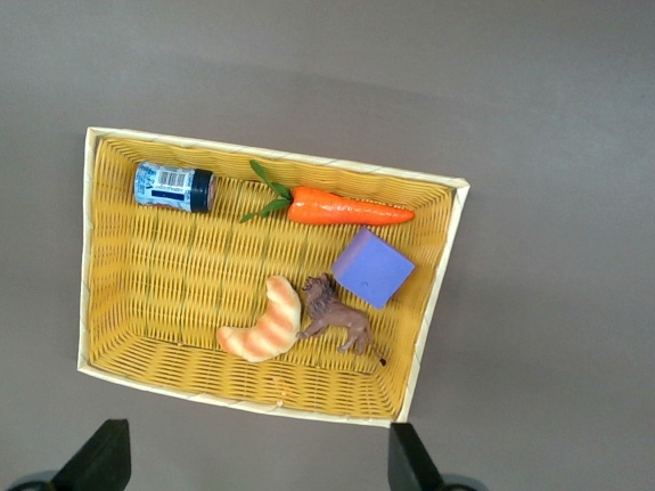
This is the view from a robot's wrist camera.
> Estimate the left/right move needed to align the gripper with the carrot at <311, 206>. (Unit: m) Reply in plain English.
To be in line with the carrot at <311, 206>, the fingertips should slide 0.034 meters right.
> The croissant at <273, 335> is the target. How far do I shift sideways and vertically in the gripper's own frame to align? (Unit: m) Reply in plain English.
The alignment correction needed for the croissant at <273, 335> in the end effector's frame is 0.009 meters left and 0.055 meters down.
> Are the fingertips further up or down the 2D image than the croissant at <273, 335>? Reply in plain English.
The fingertips are further down in the 2D image.
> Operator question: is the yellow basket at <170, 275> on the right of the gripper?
No
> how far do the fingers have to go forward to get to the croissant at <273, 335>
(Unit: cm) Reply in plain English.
Projected onto the approach axis, the distance from the fingertips to the croissant at <273, 335> comes to 34.9 centimeters.
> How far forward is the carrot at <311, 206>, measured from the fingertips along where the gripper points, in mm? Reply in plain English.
Ignoring sideways offset, the carrot at <311, 206> is ahead of the fingertips along the tool axis by 327 millimeters.
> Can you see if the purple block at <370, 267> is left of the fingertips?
No
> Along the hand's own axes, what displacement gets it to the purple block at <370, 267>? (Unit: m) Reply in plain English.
The hand-frame displacement from the fingertips to the purple block at <370, 267> is 0.096 meters right, 0.029 meters up and 0.311 meters forward.
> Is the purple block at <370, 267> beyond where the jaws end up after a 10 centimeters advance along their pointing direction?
Yes
